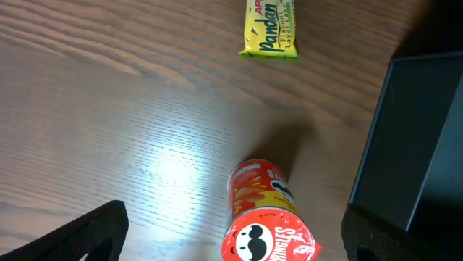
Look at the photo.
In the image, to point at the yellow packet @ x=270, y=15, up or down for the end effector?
up
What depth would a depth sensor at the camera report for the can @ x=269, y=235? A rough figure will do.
~177 mm
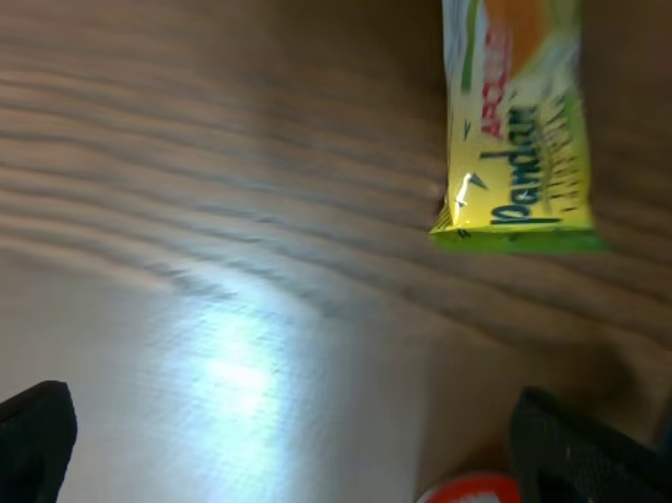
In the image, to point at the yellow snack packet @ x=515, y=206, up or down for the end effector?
up
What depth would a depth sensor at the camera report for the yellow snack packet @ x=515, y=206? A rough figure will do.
~159 mm
